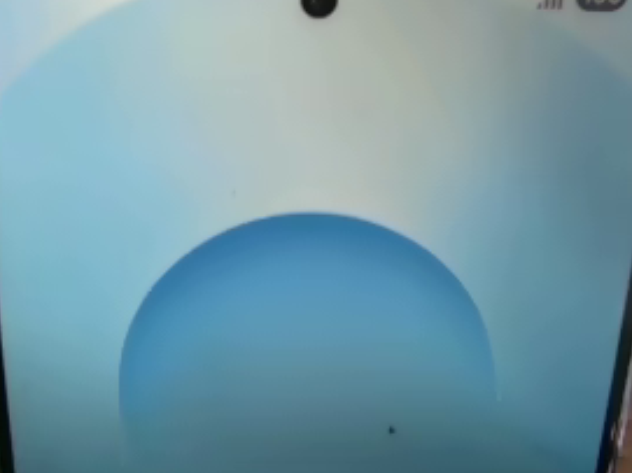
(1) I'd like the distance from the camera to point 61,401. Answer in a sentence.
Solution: In camera coordinates, point 61,401 has a depth of 3.2 inches.
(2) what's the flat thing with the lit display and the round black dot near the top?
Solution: it looks like a phone.
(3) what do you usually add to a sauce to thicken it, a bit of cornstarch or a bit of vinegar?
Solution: a bit of cornstarch
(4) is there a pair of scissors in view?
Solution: no, there aren't any scissors in view.
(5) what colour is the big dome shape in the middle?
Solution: the dome shape is blue.
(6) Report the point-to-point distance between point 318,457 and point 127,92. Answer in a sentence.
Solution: The direct distance between point 318,457 and point 127,92 works out to 1.8 inches.
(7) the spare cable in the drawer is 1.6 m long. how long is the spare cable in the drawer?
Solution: the spare cable is 1.6 m long.
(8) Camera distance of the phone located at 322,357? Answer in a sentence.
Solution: In camera coordinates, the phone located at 322,357 has a depth of 3.3 inches.
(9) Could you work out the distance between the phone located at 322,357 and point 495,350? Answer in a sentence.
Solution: The distance from the phone located at 322,357 to point 495,350 is 0.8 inches.
